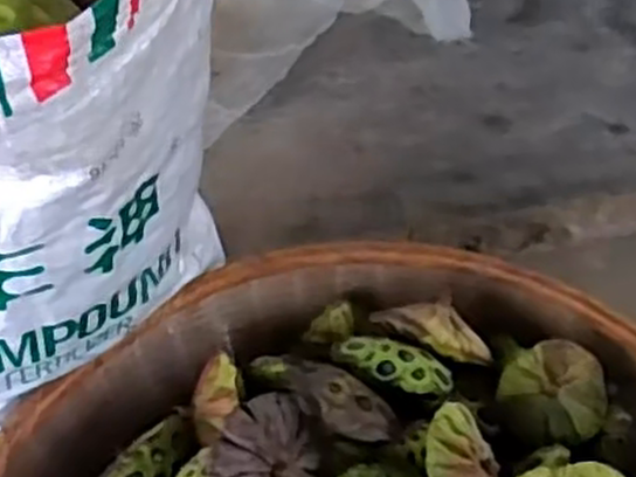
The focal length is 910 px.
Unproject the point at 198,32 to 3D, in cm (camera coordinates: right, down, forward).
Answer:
(-7.8, -13.5, 58.4)

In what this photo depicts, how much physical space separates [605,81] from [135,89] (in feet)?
3.717

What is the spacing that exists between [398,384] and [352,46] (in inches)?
34.66

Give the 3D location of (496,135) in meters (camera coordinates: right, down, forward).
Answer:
(0.262, -0.156, 1.399)

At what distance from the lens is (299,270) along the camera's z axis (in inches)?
35.37

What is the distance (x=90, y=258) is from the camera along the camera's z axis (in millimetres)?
582

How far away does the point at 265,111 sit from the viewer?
4.711 feet

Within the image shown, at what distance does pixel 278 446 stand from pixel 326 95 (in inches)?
33.60

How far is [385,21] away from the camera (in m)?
1.602

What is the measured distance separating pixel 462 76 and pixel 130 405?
865 mm

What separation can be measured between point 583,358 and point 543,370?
0.034m

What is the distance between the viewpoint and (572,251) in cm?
133.2

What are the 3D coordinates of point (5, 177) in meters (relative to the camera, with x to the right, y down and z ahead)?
(-0.179, -0.035, 0.503)

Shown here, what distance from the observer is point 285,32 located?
1.596 m

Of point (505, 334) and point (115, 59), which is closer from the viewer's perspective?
point (115, 59)

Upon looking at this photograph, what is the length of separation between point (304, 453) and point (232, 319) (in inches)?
8.75

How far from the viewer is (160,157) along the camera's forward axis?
1.927 ft

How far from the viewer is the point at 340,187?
135.9 cm

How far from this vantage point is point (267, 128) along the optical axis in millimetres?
1420
